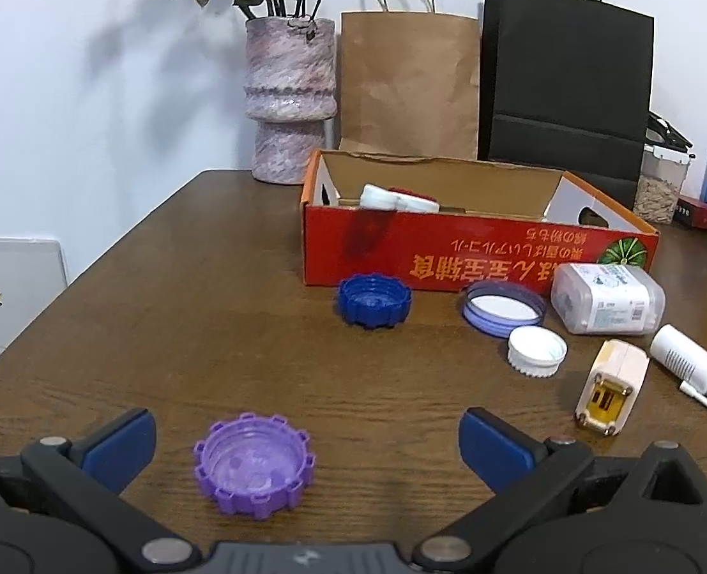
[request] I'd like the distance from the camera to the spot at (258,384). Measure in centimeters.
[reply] 27.8 cm, roughly.
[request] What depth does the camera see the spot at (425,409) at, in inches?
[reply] About 10.5 in from the camera.
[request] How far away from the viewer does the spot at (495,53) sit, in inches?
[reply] It's 22.9 in away.
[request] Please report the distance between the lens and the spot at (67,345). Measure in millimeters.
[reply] The camera is 293 mm from the spot at (67,345).
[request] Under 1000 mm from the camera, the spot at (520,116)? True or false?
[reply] True
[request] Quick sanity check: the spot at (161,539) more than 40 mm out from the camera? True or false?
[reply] True
